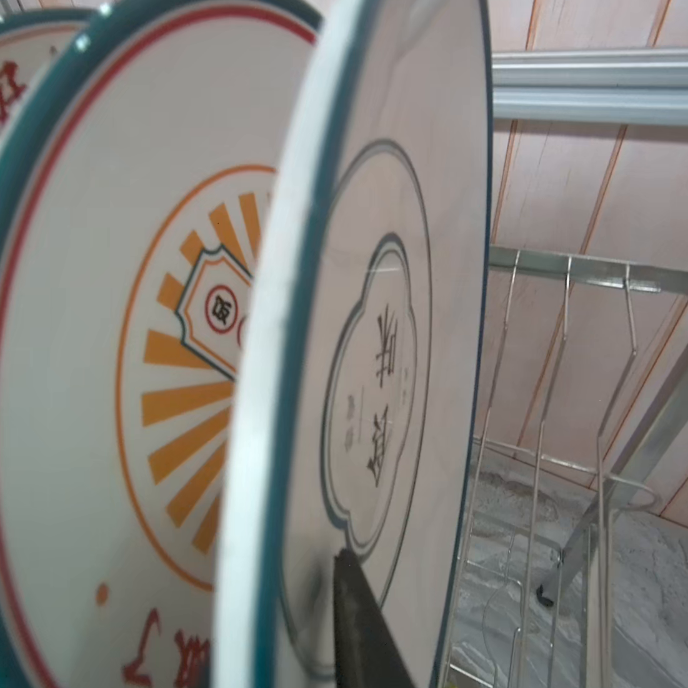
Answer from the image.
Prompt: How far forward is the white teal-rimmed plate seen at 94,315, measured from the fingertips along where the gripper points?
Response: Roughly 0.4 in

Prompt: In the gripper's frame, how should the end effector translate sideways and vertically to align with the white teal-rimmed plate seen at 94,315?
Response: Left: 1.5 in / up: 2.2 in

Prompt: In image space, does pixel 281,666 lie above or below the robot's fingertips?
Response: Below

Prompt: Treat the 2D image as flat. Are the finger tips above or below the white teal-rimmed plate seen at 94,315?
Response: Below

